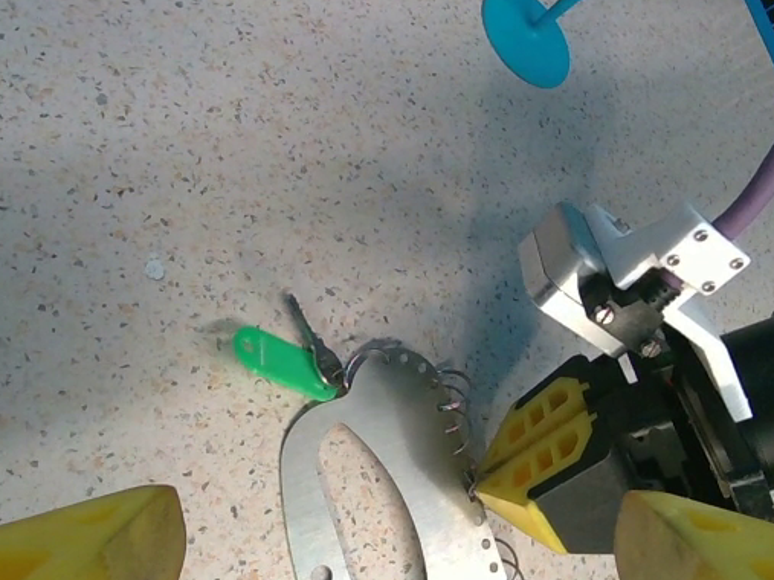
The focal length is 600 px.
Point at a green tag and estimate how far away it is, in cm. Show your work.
Position in the image: (274, 357)
Endpoints: (233, 341), (323, 380)
Span in the image = sqrt((323 - 233)^2 + (380 - 341)^2) = 98 px
Actual span: about 3.9 cm
Distance = focal length * actual span / span in the image = 600 * 3.9 / 98 = 23.9 cm
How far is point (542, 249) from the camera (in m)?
0.195
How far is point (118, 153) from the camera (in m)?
0.229
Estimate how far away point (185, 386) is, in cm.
21.9
